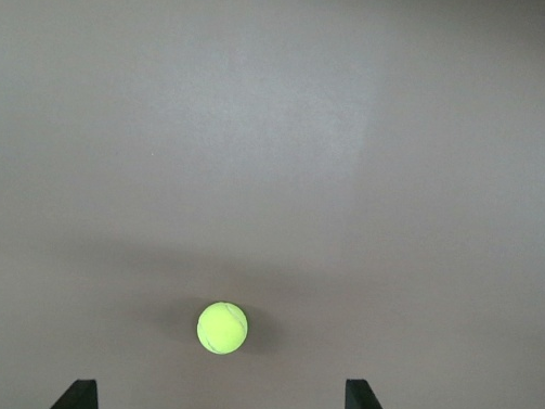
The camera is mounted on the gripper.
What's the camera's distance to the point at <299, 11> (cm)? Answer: From the lens, the point at <299, 11> is about 51.7 centimetres away.
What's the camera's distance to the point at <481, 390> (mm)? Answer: The depth of the point at <481, 390> is 593 millimetres.
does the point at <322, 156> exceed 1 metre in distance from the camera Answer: Nope.
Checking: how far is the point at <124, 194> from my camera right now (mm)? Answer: The point at <124, 194> lies at roughly 524 millimetres from the camera.
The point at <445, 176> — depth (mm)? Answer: From where the picture was taken, the point at <445, 176> is about 555 millimetres away.
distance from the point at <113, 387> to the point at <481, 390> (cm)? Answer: The point at <113, 387> and the point at <481, 390> are 51.7 centimetres apart.
